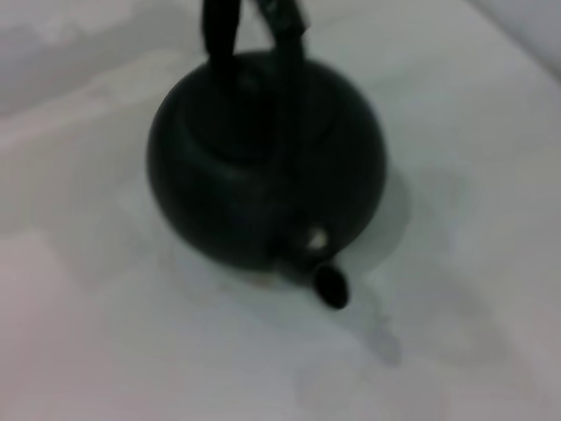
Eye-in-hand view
The z-distance from the camera to the handle located at (x=253, y=25) is 39.5cm.
Of the teapot located at (x=262, y=167) and the spot at (x=414, y=362), the camera is farther from the spot at (x=414, y=362).
The distance from the camera to the spot at (x=470, y=341) comes out to 26.3cm.
The camera is separated from the spot at (x=398, y=149) by 33.1cm.
In camera coordinates, the spot at (x=121, y=73) has a depth of 37.1cm.
The Euclidean distance from the handle located at (x=253, y=25) to the teapot located at (x=262, y=167) measures 21.1cm.
The spot at (x=470, y=341) and the spot at (x=112, y=360) are 17.5cm apart.
In the real scene, the spot at (x=121, y=73) and the spot at (x=398, y=149) are separated by 19.7cm, point to point.
